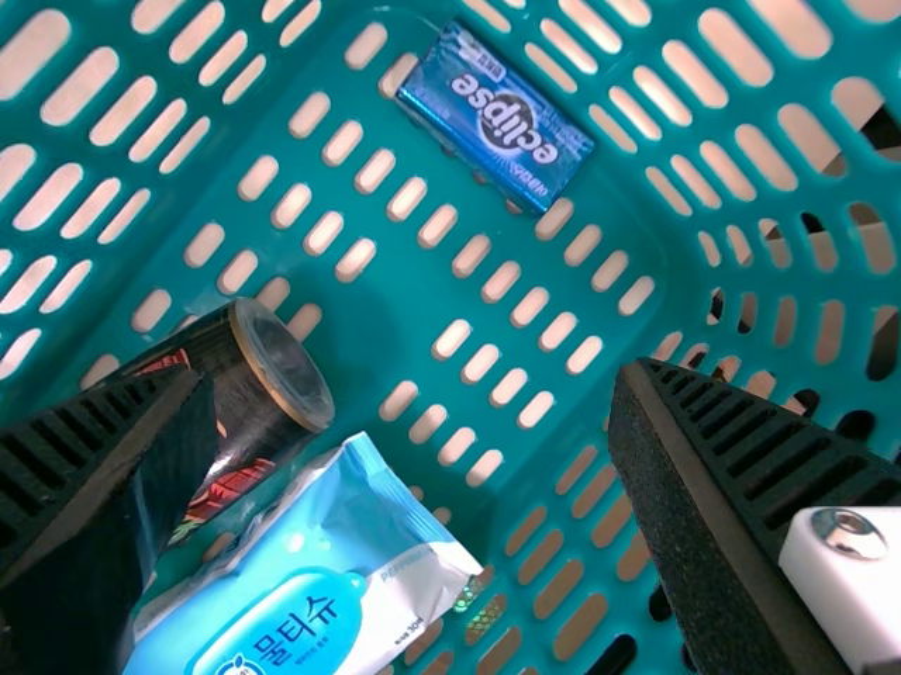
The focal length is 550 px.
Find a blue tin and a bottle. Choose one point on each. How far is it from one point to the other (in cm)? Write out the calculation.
Blue tin: pixel (496, 120), depth ≈ 21.8 cm
Bottle: pixel (266, 387), depth ≈ 18.3 cm
Gap in the image plane ≈ 13.0 cm
Depth gap = 21.8 − 18.3 = 3.5 cm
Distance = √(gap in the image plane² + depth gap²) = √(13.0² + 3.5²) = 13.5 cm
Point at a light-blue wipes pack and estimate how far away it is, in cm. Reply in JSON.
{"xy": [316, 563], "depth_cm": 20.6}
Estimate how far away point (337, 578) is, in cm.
20.7
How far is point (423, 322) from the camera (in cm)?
25.0
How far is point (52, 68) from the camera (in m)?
0.131
